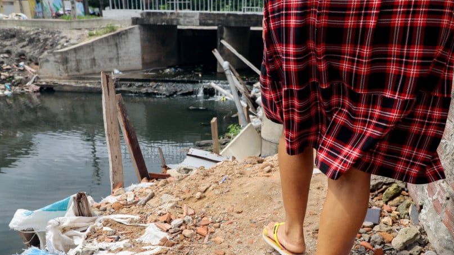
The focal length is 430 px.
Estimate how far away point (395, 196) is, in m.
1.75
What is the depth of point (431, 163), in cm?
99.7
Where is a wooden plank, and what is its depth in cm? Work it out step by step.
Position in the image: (112, 132)
Opposite edges: (104, 72), (112, 191)
Span in pixels = sqrt((112 - 104)**2 + (191 - 72)**2) = 119 px
True span ~ 80.9 cm
Depth = focal length * true span / span in pixels = 430 * 80.9 / 119 = 292.3 cm
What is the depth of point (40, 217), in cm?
212.8
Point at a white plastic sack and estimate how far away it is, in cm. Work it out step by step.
Position in the image: (101, 251)
Opposite edges: (46, 237), (155, 254)
Span in pixels = sqrt((155 - 46)**2 + (254 - 237)**2) = 110 px
True span ~ 45.5 cm
Depth = focal length * true span / span in pixels = 430 * 45.5 / 110 = 177.9 cm
